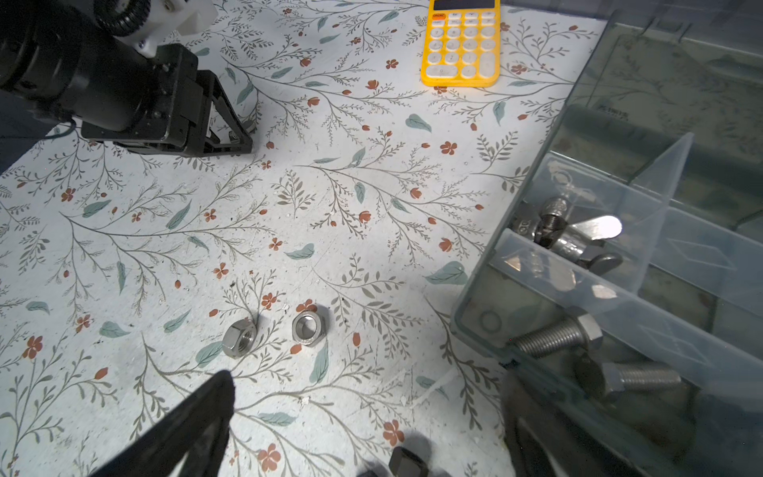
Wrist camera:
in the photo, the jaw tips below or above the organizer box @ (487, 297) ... Below
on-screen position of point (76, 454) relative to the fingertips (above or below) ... Below
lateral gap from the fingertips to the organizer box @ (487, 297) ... Right by 96 millimeters
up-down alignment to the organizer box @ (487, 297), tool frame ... Down by 50 millimeters
